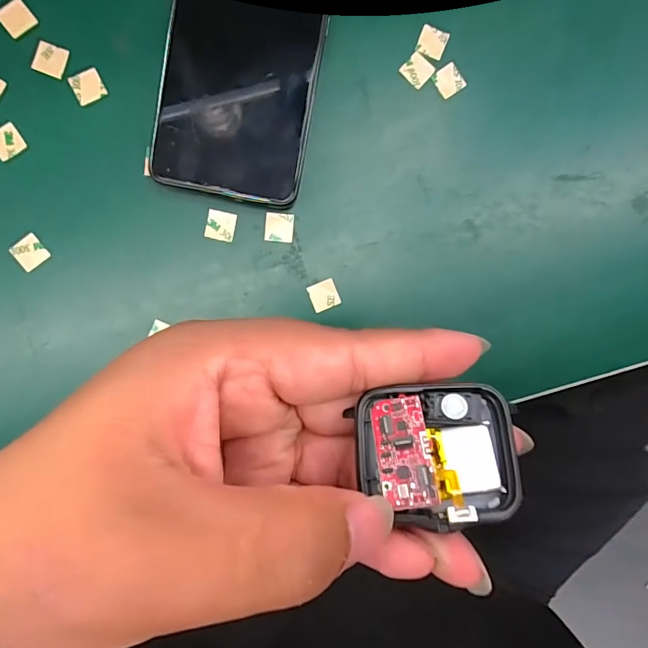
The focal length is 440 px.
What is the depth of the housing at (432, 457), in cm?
12.2
